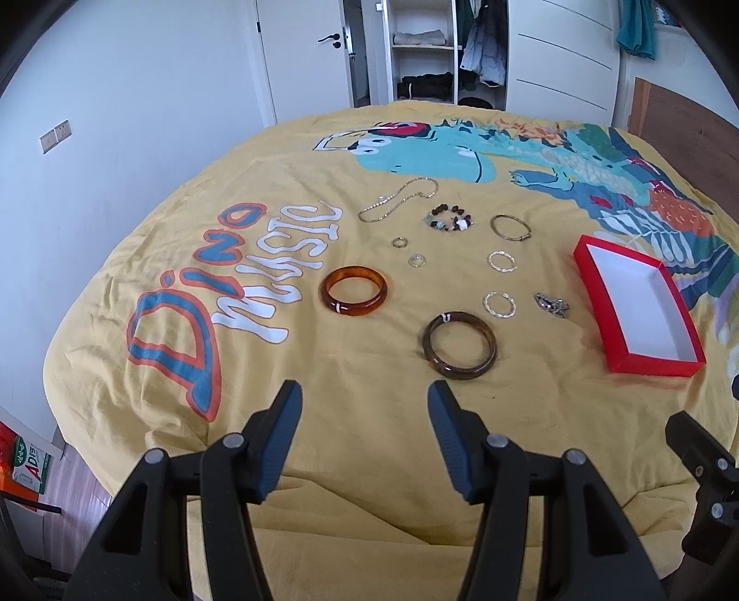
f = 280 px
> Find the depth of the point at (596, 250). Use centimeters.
approximately 31.7 centimeters
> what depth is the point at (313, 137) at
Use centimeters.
approximately 76.8 centimeters
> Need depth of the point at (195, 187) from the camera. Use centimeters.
approximately 64.2 centimeters
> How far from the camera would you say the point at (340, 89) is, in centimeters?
approximately 146.7 centimeters
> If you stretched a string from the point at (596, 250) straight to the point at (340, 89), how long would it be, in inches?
approximately 73.9 inches
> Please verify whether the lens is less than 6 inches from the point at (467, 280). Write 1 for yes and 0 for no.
0
